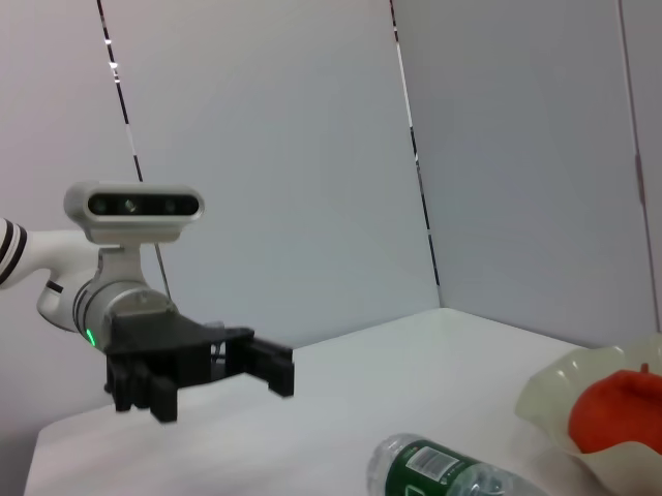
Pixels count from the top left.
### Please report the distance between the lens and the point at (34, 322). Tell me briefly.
I'd estimate 81.0 centimeters.

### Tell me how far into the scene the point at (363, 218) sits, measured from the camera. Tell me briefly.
Looks like 94.6 centimeters.

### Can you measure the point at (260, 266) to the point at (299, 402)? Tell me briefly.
About 25.8 centimeters apart.

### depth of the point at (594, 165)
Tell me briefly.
64.5 centimeters from the camera.

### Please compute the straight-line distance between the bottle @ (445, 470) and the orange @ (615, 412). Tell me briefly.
Roughly 13.4 centimeters in a straight line.

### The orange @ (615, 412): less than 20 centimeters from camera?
no

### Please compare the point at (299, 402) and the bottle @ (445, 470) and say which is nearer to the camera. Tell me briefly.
I'd say the bottle @ (445, 470).

